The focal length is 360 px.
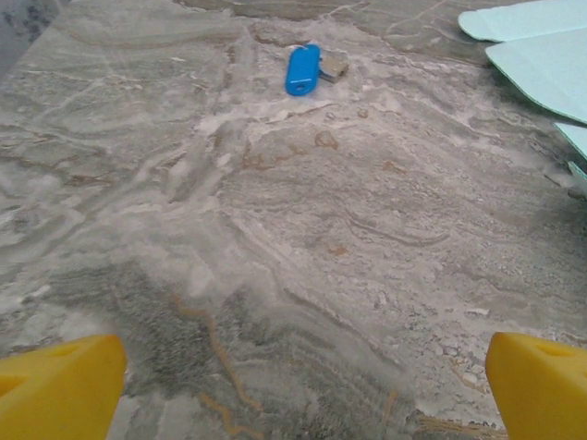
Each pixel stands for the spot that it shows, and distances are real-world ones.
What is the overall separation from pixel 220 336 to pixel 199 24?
0.854 feet

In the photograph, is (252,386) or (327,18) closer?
(252,386)

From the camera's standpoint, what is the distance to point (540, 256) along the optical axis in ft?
0.556

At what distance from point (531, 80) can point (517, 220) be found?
0.116 meters

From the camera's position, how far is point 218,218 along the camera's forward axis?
0.187 metres

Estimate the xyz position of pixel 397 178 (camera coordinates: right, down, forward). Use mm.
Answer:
(57, -23, 199)

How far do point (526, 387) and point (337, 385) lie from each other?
0.253 ft

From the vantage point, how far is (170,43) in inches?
11.14

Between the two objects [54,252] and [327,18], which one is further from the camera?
[327,18]

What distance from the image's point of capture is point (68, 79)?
10.28 inches

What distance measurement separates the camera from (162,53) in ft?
0.904

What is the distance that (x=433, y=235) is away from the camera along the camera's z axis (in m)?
0.178

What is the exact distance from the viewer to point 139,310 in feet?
0.529

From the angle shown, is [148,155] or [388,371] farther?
[148,155]

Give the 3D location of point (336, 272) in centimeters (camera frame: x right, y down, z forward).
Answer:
(2.0, 2.4, 16.8)

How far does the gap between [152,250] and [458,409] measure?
15.0 cm

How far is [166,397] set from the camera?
0.462 feet

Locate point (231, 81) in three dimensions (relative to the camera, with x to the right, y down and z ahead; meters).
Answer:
(-0.043, -0.096, 0.253)

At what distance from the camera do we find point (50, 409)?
0.227 ft

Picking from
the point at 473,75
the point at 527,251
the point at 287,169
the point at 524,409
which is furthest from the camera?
the point at 473,75

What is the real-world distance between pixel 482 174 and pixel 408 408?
0.131m

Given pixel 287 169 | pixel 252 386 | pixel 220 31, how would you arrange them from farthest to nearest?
pixel 220 31
pixel 287 169
pixel 252 386

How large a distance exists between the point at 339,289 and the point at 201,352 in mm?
65
